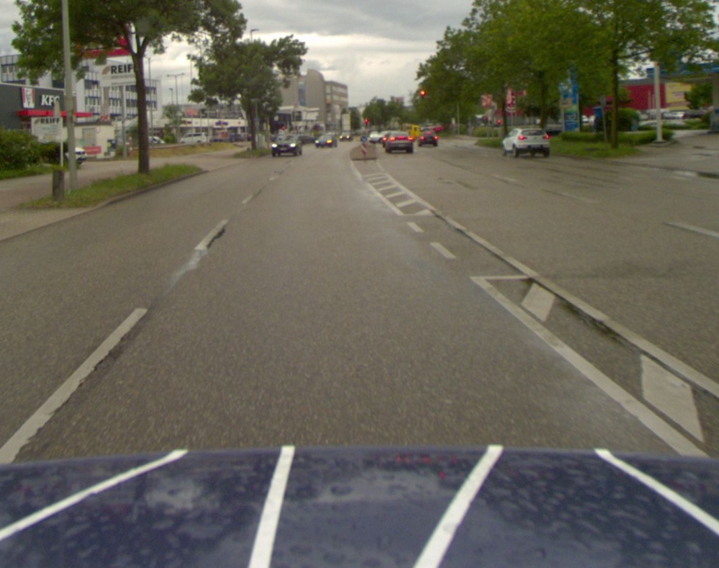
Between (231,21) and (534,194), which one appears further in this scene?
(231,21)

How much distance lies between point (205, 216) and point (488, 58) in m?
37.0

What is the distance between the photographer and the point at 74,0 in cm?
1499

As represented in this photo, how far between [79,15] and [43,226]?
7761 millimetres

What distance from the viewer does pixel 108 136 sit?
42.1 m

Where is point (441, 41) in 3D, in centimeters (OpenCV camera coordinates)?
(723, -2140, 5258)

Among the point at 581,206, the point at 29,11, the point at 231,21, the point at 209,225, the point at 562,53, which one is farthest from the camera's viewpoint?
the point at 562,53

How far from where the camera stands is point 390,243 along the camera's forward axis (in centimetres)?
960

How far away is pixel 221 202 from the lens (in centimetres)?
1539

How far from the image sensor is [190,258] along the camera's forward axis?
8.58 meters

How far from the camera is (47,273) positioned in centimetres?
755

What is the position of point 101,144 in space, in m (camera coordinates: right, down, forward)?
(-18.61, -9.71, 41.34)

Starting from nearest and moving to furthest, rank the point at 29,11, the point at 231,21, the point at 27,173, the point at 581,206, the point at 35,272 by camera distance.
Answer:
the point at 35,272 → the point at 581,206 → the point at 29,11 → the point at 231,21 → the point at 27,173

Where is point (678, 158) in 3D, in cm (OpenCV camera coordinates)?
(1422, -578, 2888)

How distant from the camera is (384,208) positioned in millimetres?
13681

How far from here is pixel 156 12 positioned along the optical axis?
1653 centimetres

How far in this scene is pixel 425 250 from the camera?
8877 millimetres

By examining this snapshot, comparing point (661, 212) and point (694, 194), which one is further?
point (694, 194)

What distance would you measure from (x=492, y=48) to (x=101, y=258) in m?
43.8

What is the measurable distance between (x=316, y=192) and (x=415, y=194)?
2753mm

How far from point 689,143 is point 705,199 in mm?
27524

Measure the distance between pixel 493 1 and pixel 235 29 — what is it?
3781 cm

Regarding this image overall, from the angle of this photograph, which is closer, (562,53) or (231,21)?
(231,21)
